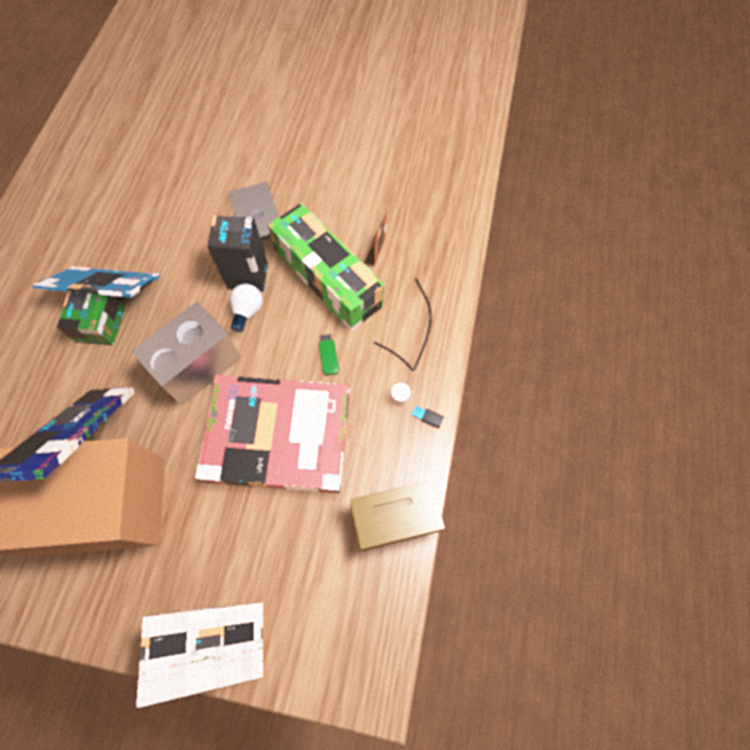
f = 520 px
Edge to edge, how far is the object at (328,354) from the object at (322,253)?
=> Approximately 0.9 inches
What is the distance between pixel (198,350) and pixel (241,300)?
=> Approximately 3.4 inches
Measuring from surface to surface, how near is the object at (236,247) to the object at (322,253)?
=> Approximately 0.7 inches
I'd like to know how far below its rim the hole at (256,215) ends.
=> Approximately 0.3 inches
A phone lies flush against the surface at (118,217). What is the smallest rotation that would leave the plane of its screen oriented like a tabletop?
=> Approximately 0°
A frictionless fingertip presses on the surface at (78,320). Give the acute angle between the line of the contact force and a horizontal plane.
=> Approximately 90°
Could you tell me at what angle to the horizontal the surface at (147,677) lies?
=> Approximately 47°
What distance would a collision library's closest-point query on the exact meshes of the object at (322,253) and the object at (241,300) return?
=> Approximately 2.1 inches
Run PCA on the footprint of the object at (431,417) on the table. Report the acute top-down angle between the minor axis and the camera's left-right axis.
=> Approximately 68°
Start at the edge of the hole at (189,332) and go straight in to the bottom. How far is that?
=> Approximately 0.6 inches
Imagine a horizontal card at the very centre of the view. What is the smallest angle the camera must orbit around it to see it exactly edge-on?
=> Approximately 69°
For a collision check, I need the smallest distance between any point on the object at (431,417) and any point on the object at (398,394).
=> Approximately 0.4 inches
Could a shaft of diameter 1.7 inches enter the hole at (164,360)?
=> No
